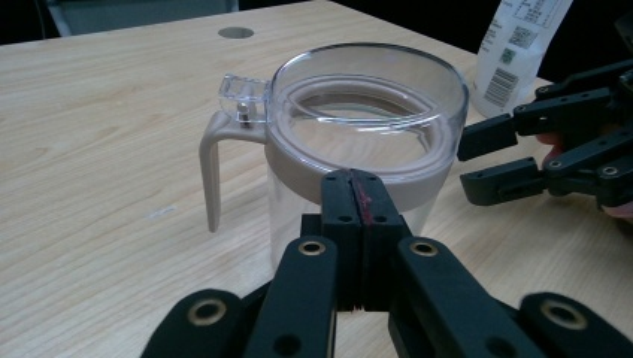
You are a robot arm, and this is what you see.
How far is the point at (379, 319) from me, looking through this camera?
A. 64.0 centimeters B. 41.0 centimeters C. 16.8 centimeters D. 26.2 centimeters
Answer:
C
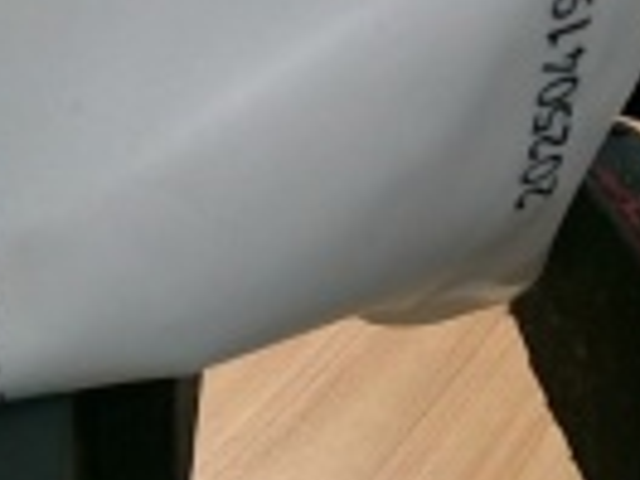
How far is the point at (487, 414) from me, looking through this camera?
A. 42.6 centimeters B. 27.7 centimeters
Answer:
B
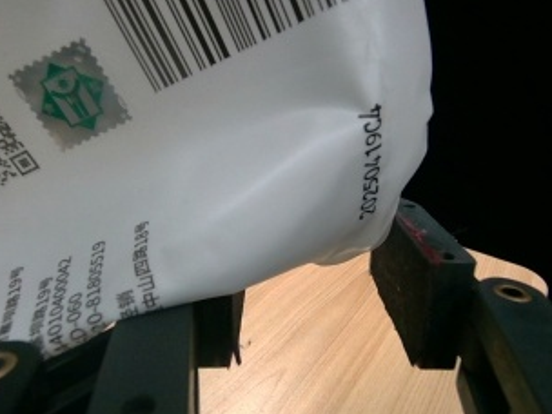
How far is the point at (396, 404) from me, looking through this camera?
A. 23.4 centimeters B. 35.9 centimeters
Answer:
A
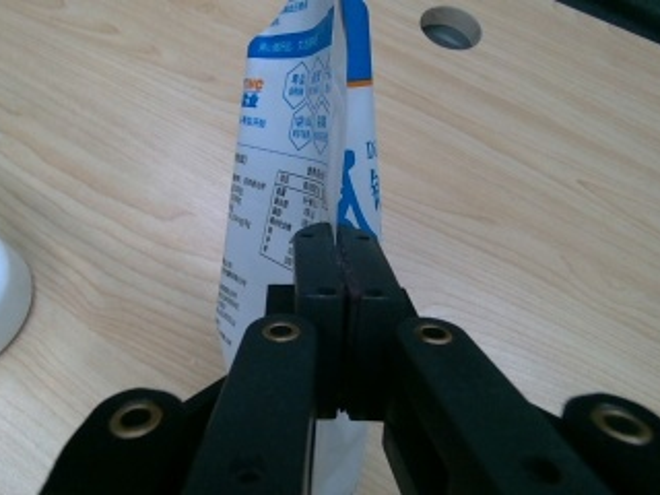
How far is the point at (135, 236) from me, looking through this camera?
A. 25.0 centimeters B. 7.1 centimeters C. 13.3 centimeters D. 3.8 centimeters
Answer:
A
